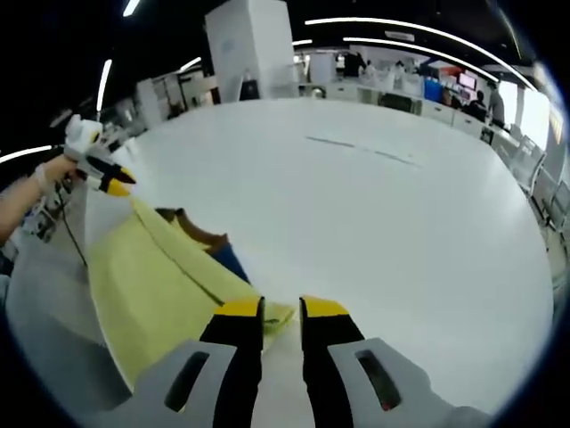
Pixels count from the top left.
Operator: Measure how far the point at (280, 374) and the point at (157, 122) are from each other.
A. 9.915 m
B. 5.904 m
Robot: B
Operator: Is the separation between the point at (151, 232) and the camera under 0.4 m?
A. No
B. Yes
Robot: B
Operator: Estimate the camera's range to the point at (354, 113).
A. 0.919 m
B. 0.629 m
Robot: B
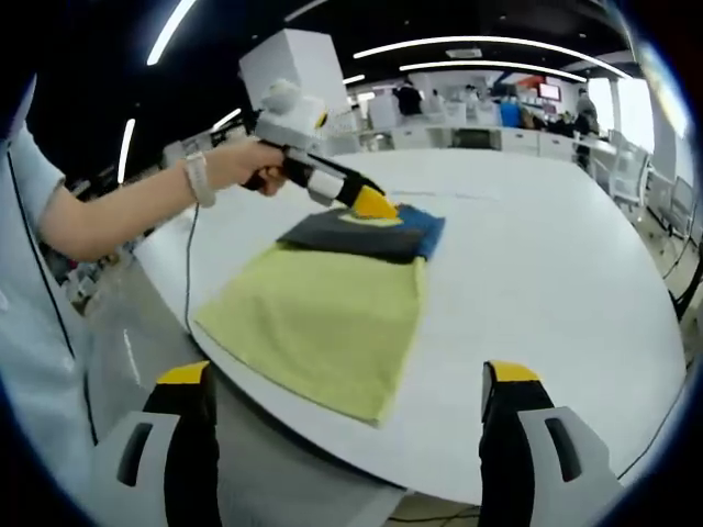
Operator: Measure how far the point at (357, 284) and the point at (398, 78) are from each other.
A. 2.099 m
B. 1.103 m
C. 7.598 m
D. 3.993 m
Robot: C
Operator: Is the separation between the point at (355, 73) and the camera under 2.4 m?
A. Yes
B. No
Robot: B
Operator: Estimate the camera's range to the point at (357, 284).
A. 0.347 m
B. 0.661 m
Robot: A
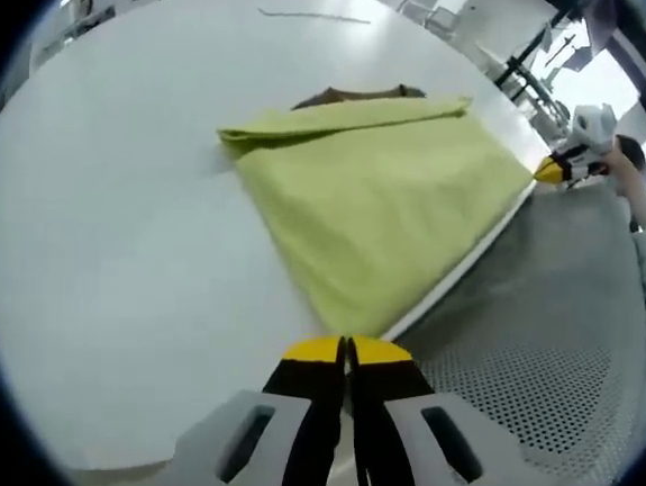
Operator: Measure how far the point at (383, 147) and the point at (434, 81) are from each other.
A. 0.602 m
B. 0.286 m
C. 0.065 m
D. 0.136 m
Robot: B
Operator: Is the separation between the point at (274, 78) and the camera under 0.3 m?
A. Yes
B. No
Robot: A
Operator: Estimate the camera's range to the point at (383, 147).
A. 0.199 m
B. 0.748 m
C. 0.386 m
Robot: A
